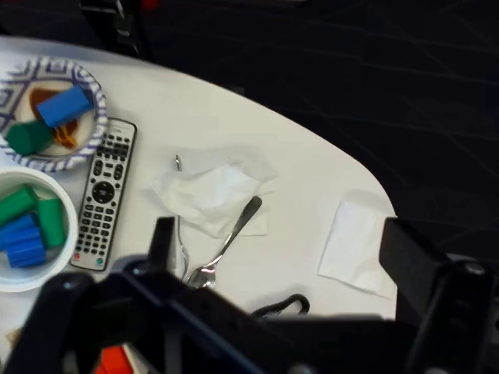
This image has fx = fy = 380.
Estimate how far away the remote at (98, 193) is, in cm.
50.3
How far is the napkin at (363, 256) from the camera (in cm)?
54.4
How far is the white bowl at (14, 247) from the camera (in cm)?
46.3
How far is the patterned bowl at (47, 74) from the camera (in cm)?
50.3
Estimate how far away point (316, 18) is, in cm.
130.9
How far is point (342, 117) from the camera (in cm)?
130.5
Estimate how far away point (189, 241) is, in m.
0.538
